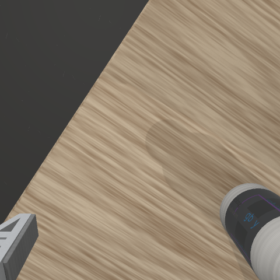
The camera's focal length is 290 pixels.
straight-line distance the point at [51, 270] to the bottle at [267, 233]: 17 cm
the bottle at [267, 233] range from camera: 16 cm
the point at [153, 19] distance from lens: 21 cm
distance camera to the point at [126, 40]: 21 cm
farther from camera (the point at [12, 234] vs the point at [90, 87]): the point at [90, 87]
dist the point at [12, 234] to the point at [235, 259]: 20 cm
